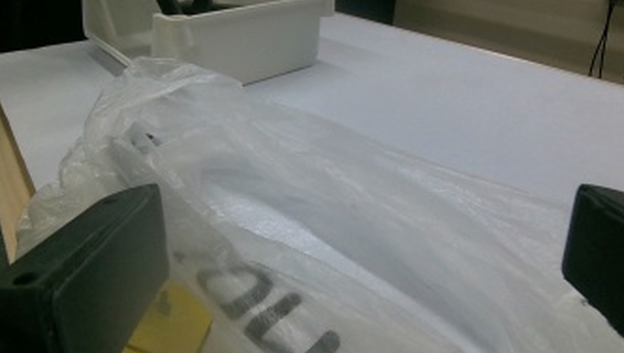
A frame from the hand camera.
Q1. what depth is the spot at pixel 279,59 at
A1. 444 mm

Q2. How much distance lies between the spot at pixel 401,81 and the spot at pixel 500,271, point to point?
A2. 272 mm

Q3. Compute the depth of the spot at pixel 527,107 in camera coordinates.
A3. 369 mm

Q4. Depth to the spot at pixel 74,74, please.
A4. 487 mm

